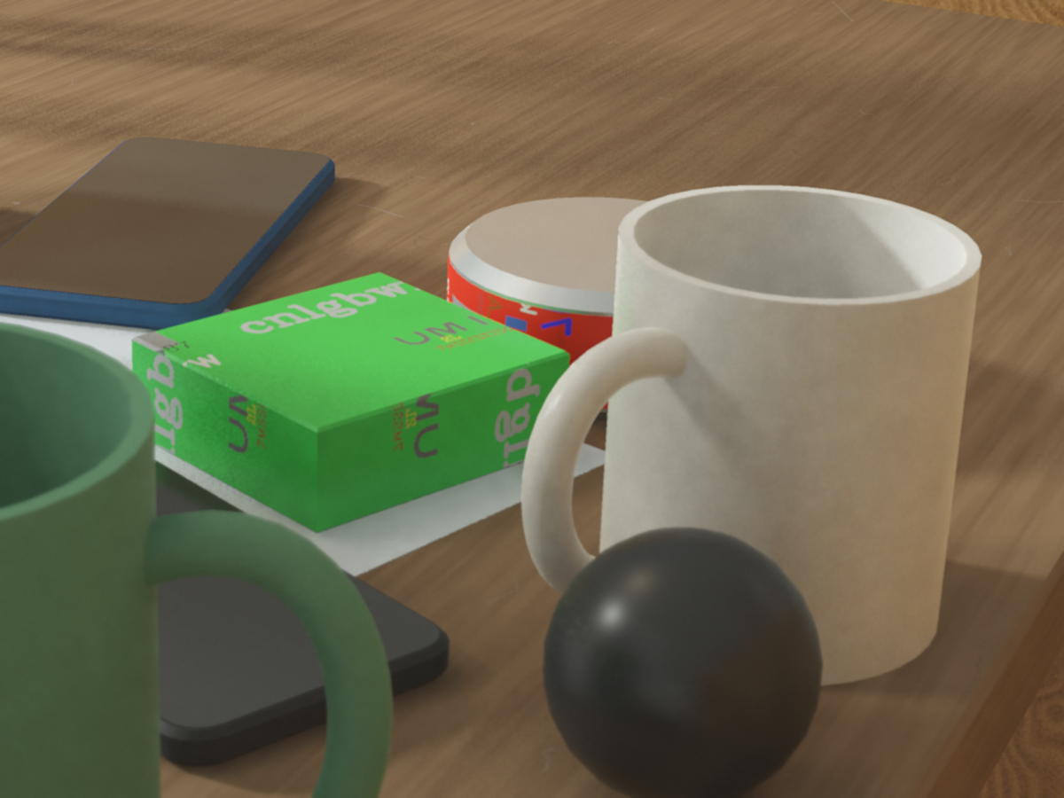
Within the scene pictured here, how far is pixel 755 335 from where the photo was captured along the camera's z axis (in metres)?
0.48

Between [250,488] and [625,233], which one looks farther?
[250,488]

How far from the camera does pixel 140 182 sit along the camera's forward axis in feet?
2.54

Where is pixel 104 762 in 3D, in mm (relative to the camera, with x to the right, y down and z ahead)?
(-63, 54, 366)

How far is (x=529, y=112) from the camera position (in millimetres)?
897

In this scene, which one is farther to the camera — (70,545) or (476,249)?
(476,249)

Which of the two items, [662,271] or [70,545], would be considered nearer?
[70,545]

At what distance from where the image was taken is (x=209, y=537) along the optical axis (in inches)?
14.43

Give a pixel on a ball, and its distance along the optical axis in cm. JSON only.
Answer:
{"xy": [682, 666], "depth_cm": 43.8}

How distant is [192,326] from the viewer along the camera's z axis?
61.2cm

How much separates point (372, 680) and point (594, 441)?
0.836 feet

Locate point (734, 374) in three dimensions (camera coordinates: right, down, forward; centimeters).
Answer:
(4.0, -0.5, 48.9)

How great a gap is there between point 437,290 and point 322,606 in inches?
14.05

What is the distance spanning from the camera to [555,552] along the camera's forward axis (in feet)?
1.59

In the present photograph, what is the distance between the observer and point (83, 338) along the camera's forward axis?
2.210 feet

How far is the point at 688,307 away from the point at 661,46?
1.697 ft

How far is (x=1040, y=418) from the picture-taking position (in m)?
0.65

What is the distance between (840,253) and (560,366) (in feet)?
0.29

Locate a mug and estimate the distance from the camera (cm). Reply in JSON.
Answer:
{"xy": [778, 402], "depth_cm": 48.8}
